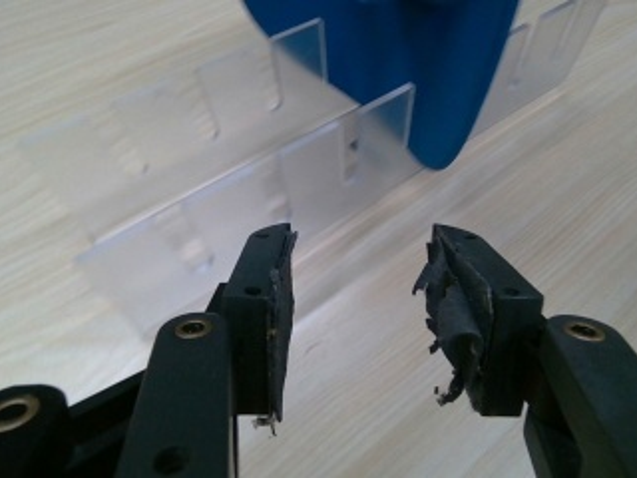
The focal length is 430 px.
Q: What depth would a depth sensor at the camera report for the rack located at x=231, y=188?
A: 15.5 cm
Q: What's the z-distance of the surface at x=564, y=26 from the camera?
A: 22.9 cm
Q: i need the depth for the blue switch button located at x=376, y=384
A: Blue switch button not found
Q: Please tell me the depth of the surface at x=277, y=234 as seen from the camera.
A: 10.9 cm
